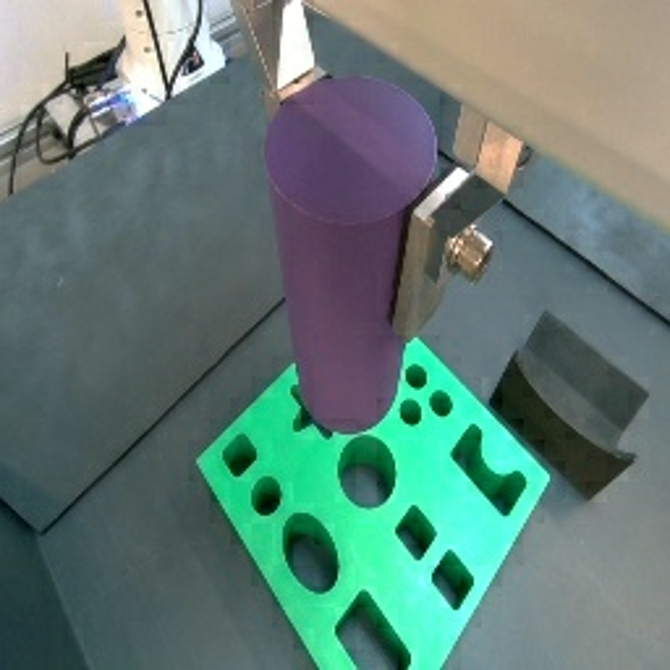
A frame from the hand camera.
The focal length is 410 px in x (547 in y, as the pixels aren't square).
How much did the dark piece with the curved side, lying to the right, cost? Can't tell from the photo
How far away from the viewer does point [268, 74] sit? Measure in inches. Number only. 4.9
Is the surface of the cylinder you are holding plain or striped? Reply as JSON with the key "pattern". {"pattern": "plain"}
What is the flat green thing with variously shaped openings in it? A shape-sorting board
